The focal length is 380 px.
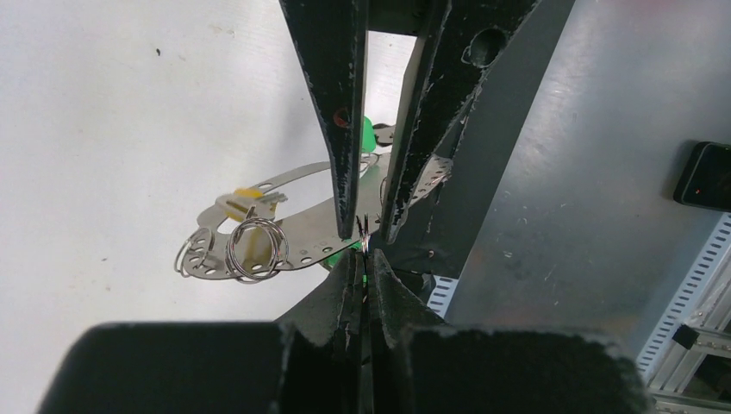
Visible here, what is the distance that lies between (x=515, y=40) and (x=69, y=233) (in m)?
0.51

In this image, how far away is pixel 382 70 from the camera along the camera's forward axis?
377mm

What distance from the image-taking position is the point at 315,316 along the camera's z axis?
0.267ft

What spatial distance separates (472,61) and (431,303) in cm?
42.1

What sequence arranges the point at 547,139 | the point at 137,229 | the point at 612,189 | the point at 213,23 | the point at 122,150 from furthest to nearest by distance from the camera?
1. the point at 612,189
2. the point at 547,139
3. the point at 137,229
4. the point at 122,150
5. the point at 213,23

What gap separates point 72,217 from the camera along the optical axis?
1.241 ft

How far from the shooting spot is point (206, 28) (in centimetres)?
34.1

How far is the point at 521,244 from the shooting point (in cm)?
46.9

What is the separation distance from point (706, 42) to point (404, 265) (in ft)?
1.40

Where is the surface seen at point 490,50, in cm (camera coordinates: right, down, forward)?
(2.7, -3.7, 8.5)

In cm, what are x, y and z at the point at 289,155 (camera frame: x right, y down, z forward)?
(-8.5, -5.7, 39.0)

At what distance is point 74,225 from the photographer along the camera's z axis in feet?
1.25

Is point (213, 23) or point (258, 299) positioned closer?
point (213, 23)

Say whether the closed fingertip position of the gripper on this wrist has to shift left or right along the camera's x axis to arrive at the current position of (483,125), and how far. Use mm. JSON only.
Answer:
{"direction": "right", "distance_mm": 125}

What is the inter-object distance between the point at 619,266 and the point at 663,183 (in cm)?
12.0

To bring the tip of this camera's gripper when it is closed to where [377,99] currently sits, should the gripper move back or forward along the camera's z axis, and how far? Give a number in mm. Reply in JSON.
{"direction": "forward", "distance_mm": 236}

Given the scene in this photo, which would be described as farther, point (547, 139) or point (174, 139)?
point (547, 139)

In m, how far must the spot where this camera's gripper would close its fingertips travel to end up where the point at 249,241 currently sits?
0.05

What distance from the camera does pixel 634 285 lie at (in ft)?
1.70

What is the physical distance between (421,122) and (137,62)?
1.150 ft

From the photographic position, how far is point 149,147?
36.7 centimetres

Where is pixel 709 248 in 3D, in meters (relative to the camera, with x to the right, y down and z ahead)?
(0.474, 0.054, 0.517)

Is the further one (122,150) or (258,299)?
(258,299)

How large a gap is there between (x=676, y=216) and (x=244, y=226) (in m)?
0.57

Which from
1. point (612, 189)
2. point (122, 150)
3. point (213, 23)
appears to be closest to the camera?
point (213, 23)

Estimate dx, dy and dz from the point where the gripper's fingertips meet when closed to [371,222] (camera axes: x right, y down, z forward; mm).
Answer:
(2, -13, 9)

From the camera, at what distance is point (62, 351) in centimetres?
42.4
